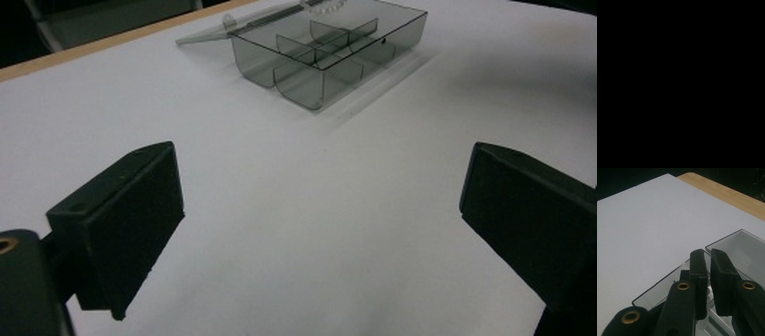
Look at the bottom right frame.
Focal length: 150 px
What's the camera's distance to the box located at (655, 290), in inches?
9.5 in.
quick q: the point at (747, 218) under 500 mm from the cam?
yes
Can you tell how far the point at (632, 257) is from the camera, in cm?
29.6 cm from the camera.
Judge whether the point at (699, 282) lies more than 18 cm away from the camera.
no
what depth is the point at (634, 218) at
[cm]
It's 37.9 cm away.
